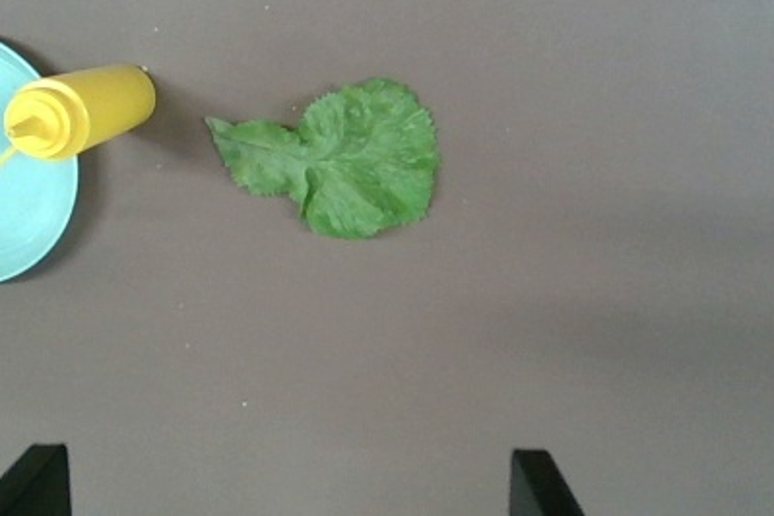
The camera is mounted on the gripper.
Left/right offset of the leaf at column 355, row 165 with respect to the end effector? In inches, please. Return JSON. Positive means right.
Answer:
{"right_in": 0.8}
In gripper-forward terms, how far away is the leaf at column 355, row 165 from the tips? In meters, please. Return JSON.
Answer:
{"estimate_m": 0.390}
